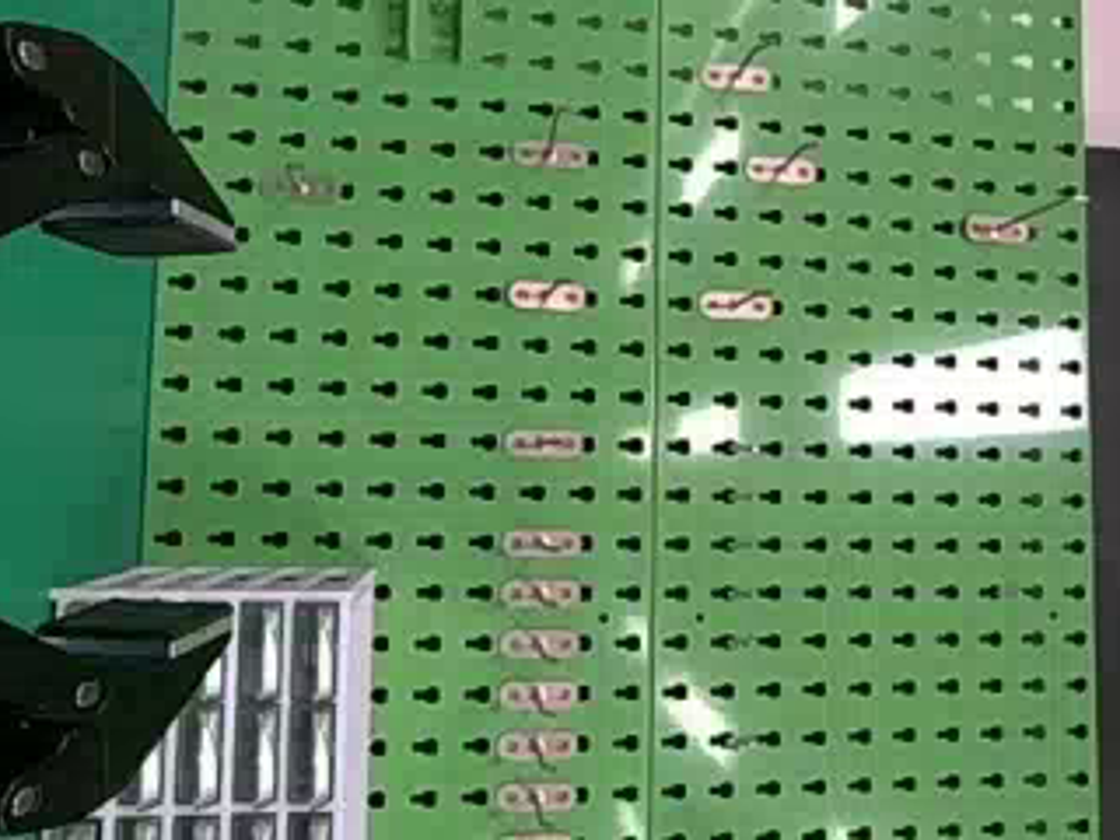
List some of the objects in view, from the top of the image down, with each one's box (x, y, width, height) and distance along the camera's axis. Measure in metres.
green metal pegboard: [147, 0, 949, 840], 0.804 m
white plastic drawer cabinet: [46, 567, 328, 273], 0.572 m

